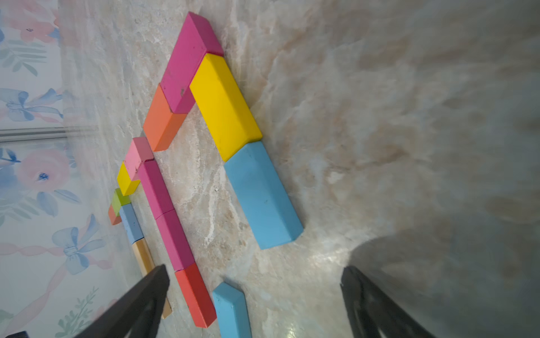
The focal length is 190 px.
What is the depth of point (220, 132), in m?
0.125
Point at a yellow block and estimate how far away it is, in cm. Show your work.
Location: (231, 123)
Edges: (200, 63), (242, 146)
Size in pixels = √((242 - 200)² + (146 - 63)²) = 93 px
True size ≈ 5.9 cm
Distance from the camera = focal length × true size / size in pixels = 190 × 5.9 / 93 = 12.1 cm
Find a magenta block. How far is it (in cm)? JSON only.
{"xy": [197, 41], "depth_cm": 12.1}
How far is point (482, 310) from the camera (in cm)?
7.1
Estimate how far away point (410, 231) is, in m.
0.081
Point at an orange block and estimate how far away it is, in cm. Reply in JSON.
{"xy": [164, 122], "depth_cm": 16.9}
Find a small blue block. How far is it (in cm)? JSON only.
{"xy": [229, 299], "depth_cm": 16.1}
